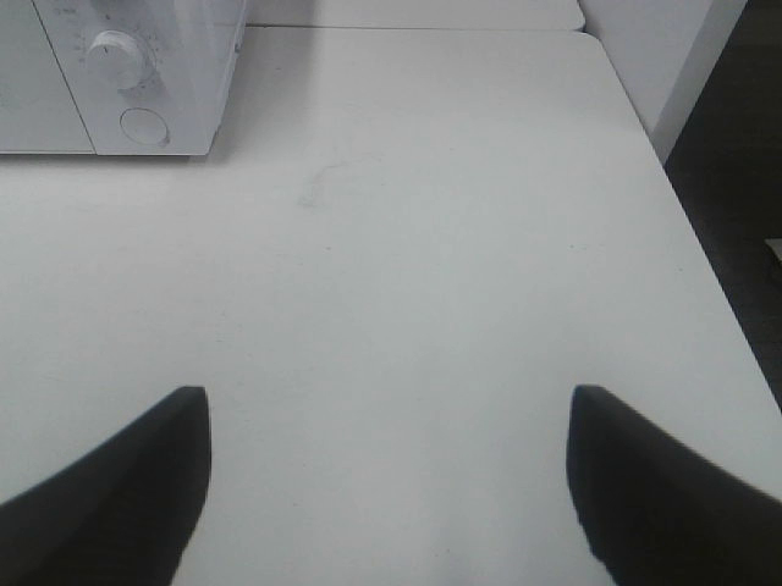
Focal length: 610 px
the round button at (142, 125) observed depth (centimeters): 48.7
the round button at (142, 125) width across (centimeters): 3.5
